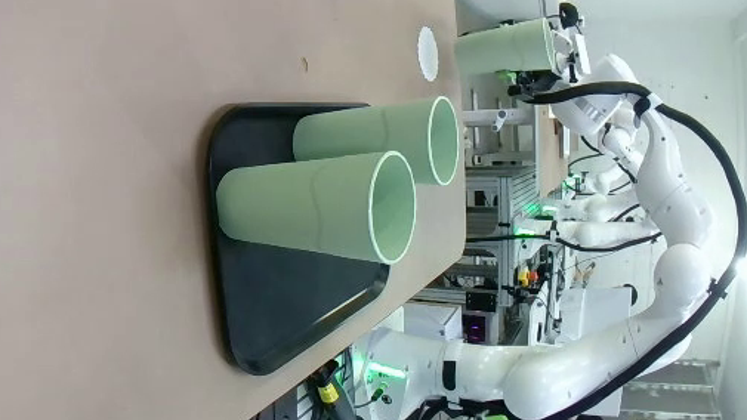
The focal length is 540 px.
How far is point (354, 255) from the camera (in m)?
0.402
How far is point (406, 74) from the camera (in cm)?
80.3
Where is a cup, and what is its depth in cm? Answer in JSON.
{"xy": [422, 130], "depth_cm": 47.0}
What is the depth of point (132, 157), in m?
0.379
